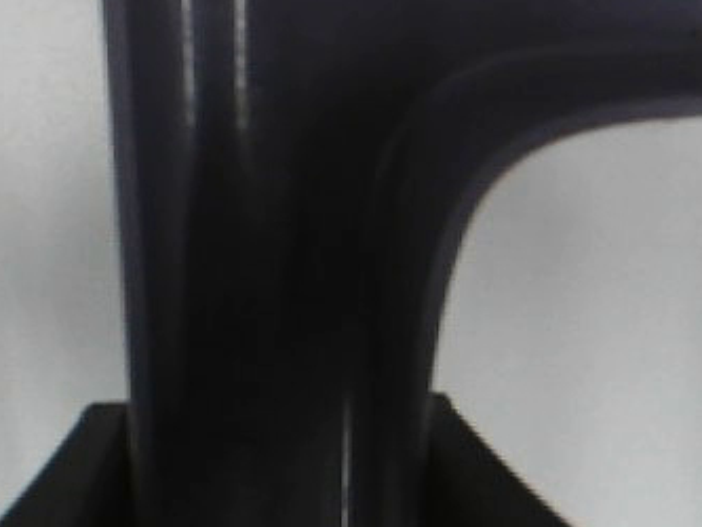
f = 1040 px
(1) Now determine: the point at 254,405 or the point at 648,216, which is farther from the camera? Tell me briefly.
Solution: The point at 648,216, I'd say.
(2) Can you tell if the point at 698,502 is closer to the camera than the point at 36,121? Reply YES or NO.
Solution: NO
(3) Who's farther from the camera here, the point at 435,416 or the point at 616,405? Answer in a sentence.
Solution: It would be the point at 616,405.
